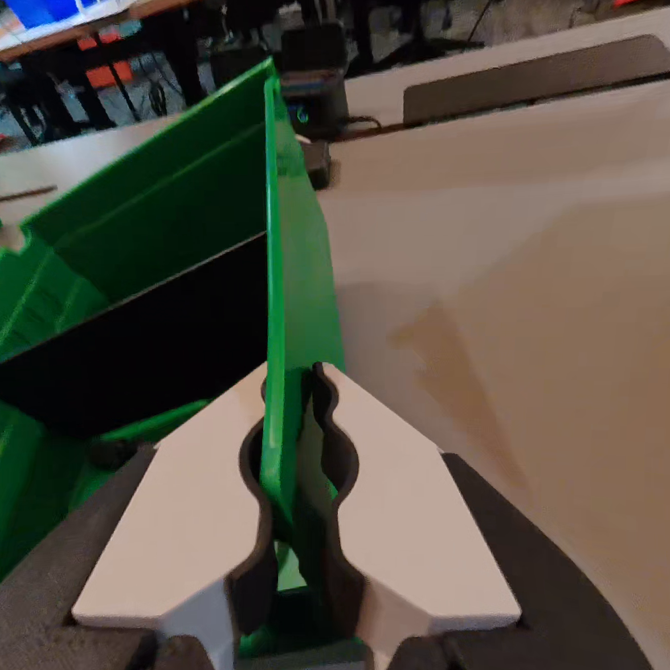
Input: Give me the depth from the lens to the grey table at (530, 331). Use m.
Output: 0.295 m
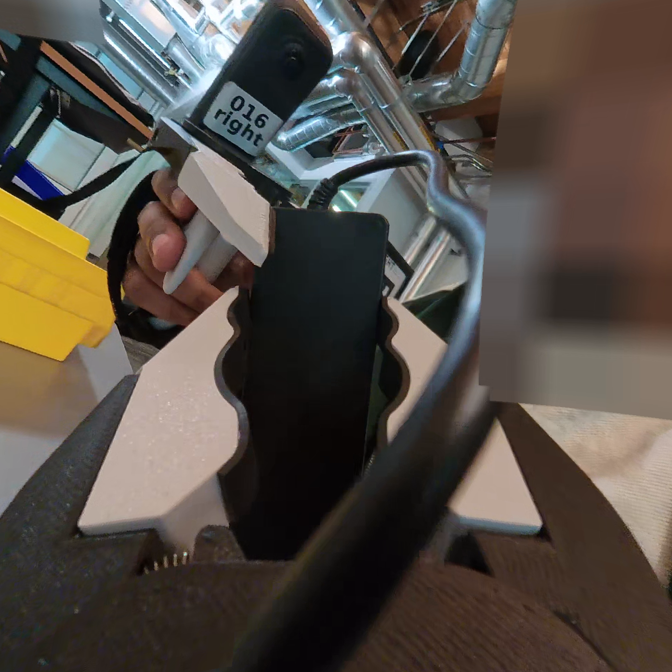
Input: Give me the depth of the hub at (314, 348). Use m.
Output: 0.131 m
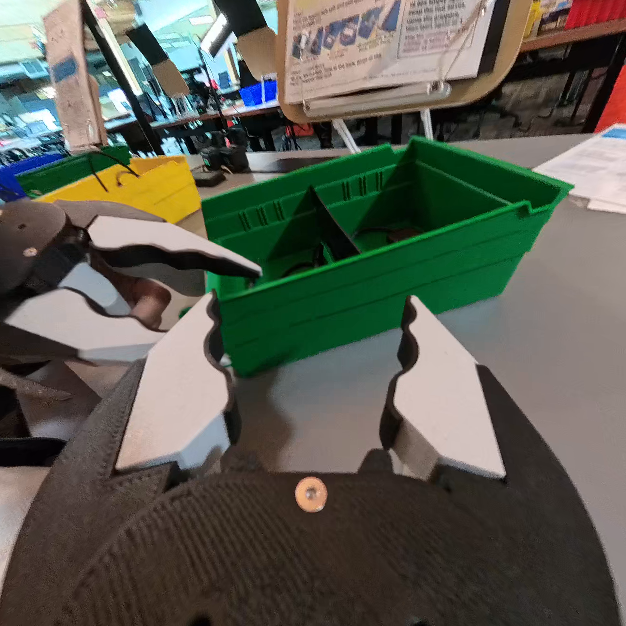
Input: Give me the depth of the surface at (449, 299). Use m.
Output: 0.232 m
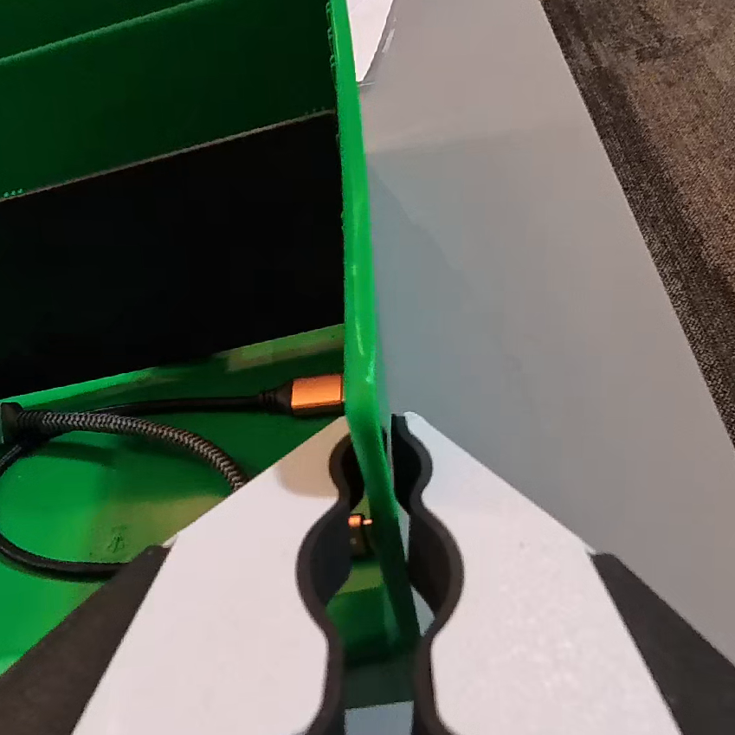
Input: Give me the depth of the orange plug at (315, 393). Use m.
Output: 0.233 m
